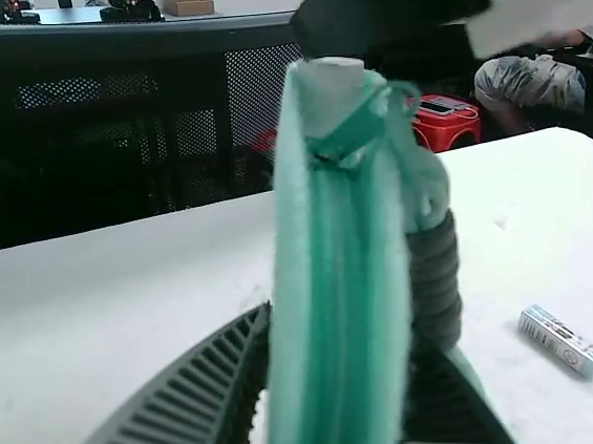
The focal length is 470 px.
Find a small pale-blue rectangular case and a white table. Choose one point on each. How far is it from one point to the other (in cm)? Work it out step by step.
Small pale-blue rectangular case: at (562, 339), depth ≈ 34.0 cm
White table: at (91, 305), depth ≈ 37.8 cm
Gap in the image plane ≈ 35.4 cm
Depth gap = 37.8 - 34.0 = 3.8 cm
Total distance = √(gap in the image plane² + depth gap²) = √(35.4² + 3.8²) = 35.6 cm
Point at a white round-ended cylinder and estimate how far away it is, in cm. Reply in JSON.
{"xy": [331, 75], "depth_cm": 11.6}
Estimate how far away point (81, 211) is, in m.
0.553
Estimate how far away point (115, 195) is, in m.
0.559
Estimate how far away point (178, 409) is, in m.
0.094
